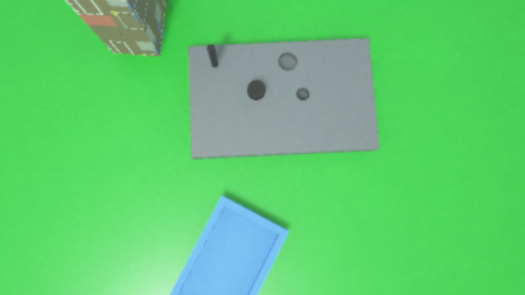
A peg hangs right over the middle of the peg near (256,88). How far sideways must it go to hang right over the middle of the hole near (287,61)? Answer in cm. 3
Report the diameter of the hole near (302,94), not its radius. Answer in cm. 1
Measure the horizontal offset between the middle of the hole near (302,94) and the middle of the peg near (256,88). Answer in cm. 3
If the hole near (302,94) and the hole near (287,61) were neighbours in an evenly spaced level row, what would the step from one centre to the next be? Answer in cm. 3
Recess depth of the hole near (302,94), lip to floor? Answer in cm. 1
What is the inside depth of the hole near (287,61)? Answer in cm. 1
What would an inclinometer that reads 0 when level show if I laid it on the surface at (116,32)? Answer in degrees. 90
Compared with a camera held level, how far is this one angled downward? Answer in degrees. 83
